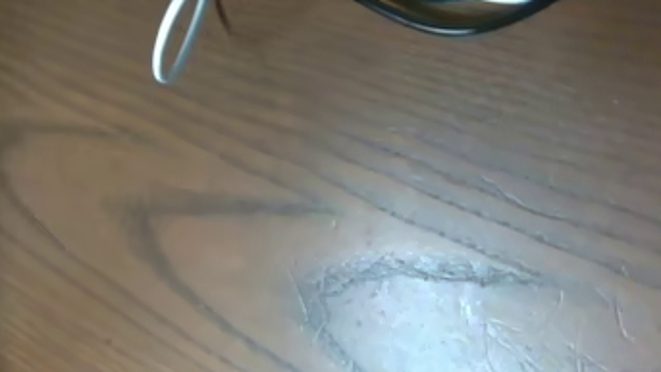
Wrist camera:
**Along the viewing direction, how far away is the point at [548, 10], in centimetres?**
Approx. 20.8 cm

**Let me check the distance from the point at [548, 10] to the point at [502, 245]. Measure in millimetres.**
Approx. 78 mm

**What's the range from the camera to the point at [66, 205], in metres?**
Approx. 0.314 m

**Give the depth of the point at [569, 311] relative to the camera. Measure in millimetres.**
Approx. 216 mm

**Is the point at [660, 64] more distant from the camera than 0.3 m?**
No

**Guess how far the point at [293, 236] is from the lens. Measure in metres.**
Approx. 0.258 m

